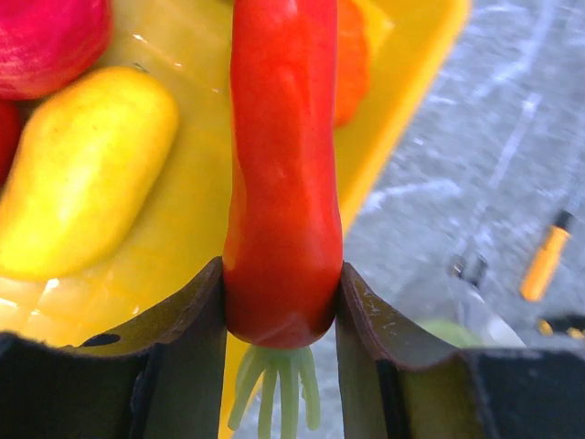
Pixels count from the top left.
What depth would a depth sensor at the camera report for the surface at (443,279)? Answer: About 361 millimeters
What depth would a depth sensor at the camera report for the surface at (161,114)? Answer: About 192 millimeters
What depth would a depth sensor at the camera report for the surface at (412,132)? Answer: About 314 millimeters
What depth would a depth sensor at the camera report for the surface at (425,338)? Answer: About 77 millimeters
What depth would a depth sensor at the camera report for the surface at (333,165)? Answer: About 123 millimeters
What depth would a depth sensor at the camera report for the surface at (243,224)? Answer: About 120 millimeters
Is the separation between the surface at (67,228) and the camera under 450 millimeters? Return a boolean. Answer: True
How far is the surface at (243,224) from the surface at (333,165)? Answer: About 33 millimeters
